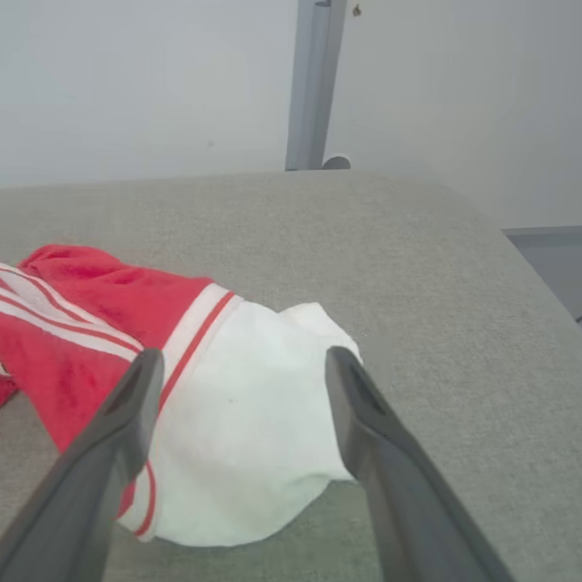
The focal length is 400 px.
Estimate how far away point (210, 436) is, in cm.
16.0
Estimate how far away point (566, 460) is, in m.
0.195
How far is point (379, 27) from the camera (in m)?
0.471
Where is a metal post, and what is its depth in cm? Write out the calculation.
Position in the image: (313, 80)
Endpoints: (292, 83), (334, 86)
Apparent span = sqrt((334 - 292)^2 + (86 - 83)^2) = 42 px
Real span: about 5.6 cm
Depth = focal length * real span / apparent span = 400 * 5.6 / 42 = 53.3 cm
